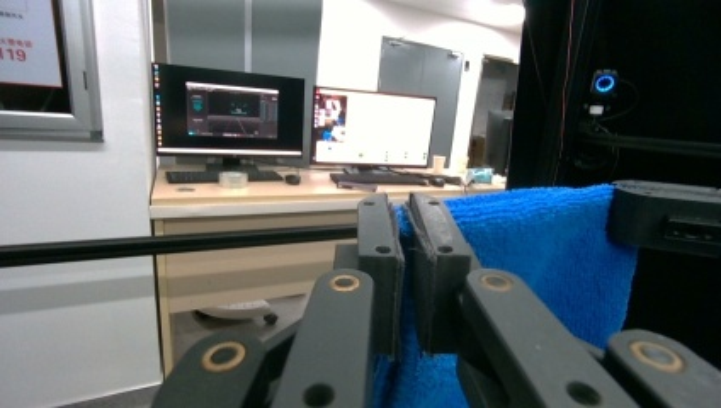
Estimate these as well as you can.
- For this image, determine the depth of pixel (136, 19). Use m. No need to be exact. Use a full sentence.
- The distance from the camera to pixel (136, 19) is 1.0m.
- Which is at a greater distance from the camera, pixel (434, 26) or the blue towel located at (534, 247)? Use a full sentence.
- In this photo, of pixel (434, 26) and the blue towel located at (534, 247), the more distant one is pixel (434, 26).
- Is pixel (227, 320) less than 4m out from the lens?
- Yep.
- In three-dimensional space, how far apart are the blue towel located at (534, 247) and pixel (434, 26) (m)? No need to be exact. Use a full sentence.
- The blue towel located at (534, 247) and pixel (434, 26) are 5.3m apart.
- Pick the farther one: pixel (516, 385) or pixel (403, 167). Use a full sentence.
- Looking at pixel (516, 385) and pixel (403, 167), the one further back is pixel (403, 167).
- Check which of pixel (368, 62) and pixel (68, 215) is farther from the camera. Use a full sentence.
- Of pixel (368, 62) and pixel (68, 215), the more remote from the camera is pixel (368, 62).
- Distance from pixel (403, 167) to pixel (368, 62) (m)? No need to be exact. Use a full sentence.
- Taking depth into account, pixel (368, 62) and pixel (403, 167) are 3.0m apart.
